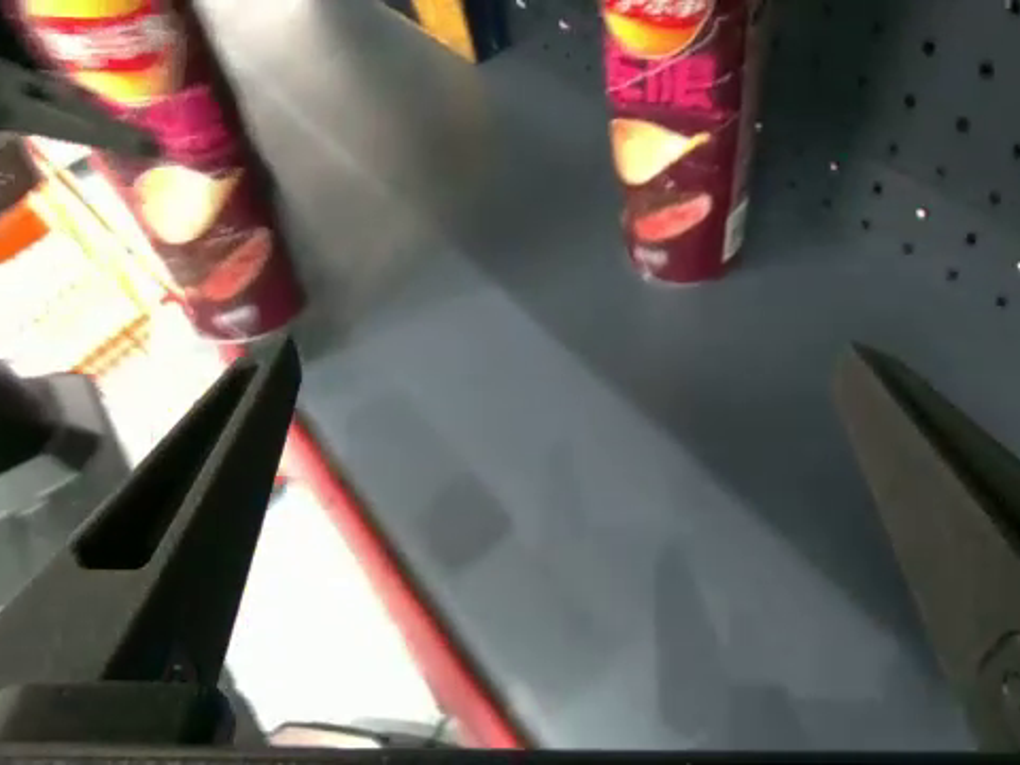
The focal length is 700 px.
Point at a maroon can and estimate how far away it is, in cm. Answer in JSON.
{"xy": [126, 45], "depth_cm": 26.4}
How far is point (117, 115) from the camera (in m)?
0.284
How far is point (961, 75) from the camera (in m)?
0.273
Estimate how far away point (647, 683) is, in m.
0.290
